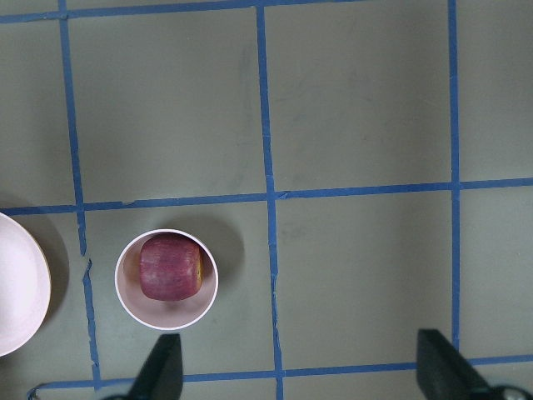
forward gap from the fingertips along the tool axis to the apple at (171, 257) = 29 centimetres
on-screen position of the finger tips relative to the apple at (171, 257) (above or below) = below
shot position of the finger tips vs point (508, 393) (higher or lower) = higher
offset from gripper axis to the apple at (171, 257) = left 13 centimetres, down 4 centimetres
